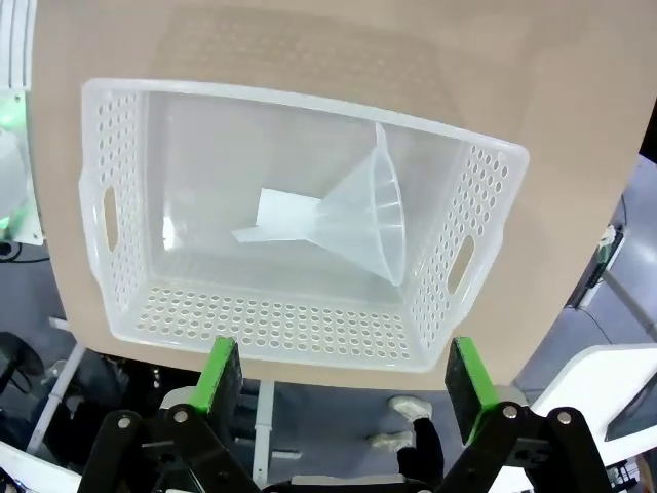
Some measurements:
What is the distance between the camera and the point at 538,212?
32.2 centimetres.
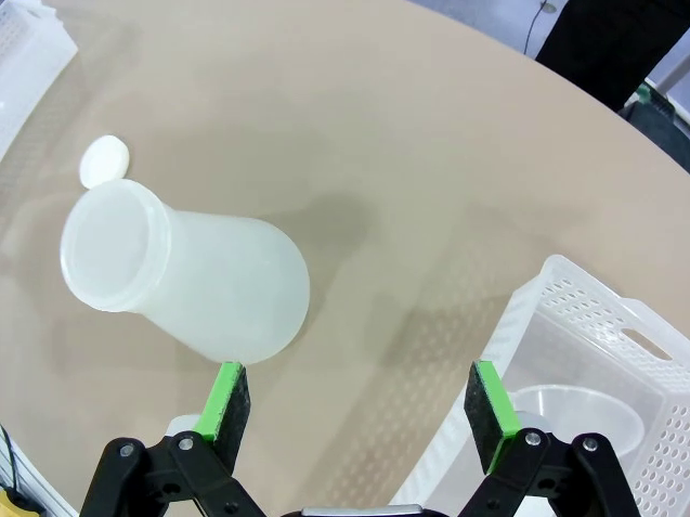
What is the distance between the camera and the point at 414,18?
31.9 centimetres.
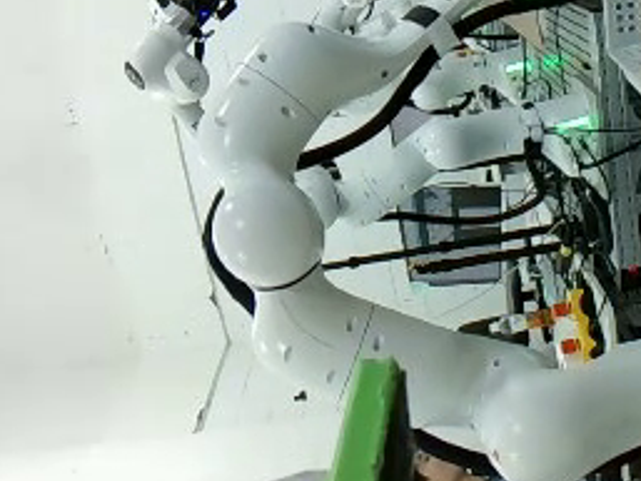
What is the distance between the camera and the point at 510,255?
271.1 centimetres.
